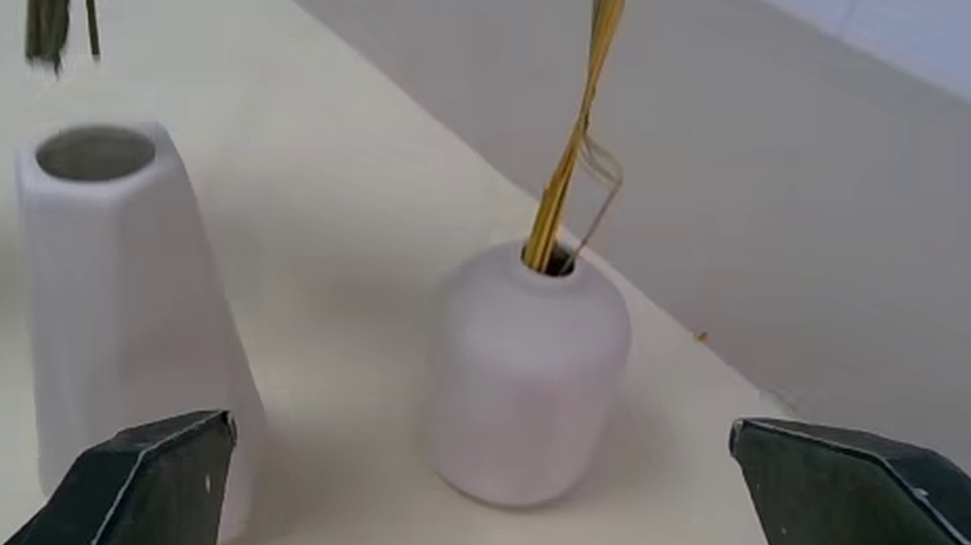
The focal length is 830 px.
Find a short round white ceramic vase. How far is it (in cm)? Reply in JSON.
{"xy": [529, 355], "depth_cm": 27.2}
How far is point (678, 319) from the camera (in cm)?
42.5
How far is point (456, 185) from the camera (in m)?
0.487
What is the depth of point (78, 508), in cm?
7.0
